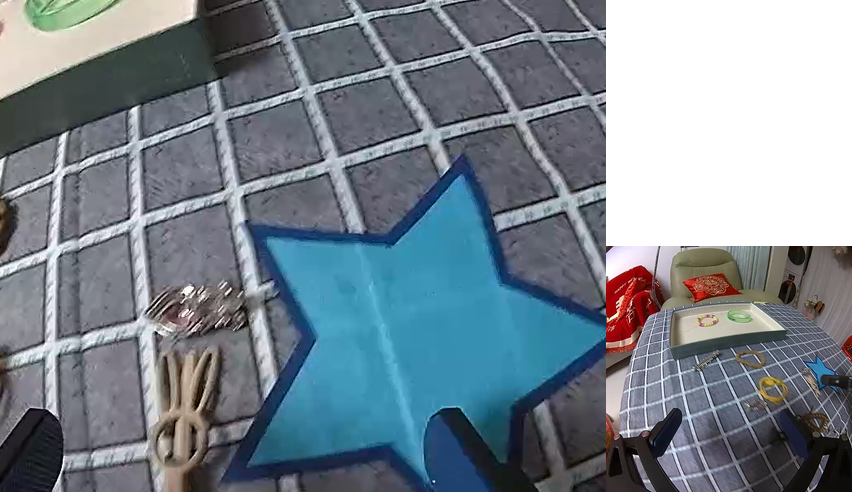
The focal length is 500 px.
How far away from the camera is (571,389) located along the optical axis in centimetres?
13.5

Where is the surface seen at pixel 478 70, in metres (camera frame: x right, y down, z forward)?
(0.078, -0.077, 0.202)

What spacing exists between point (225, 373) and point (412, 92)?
135 mm

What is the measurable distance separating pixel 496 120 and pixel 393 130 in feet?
0.143

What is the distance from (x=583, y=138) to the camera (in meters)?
0.178

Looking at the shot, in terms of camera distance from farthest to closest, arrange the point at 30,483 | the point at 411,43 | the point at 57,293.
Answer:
the point at 411,43 > the point at 57,293 > the point at 30,483

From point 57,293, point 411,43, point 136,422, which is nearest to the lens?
point 136,422

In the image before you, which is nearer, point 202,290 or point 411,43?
point 202,290

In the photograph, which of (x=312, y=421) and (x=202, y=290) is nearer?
(x=312, y=421)

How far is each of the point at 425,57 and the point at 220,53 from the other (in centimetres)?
9.8

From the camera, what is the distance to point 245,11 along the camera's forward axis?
248 millimetres

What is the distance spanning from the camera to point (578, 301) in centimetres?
14.8

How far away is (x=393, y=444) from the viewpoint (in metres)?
0.136

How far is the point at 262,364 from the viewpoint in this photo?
15.4 centimetres

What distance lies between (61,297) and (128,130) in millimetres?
85

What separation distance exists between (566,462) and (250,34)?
0.744 feet

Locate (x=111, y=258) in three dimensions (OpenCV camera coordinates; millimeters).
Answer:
(-73, 4, 181)

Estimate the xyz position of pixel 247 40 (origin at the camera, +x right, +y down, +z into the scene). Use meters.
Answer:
(-0.025, -0.103, 0.234)

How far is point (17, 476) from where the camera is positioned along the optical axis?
0.249 feet

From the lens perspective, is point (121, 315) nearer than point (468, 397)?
No

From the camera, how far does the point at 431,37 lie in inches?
8.57

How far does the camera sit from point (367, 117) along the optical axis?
7.74 inches

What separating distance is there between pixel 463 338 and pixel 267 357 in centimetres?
6.2
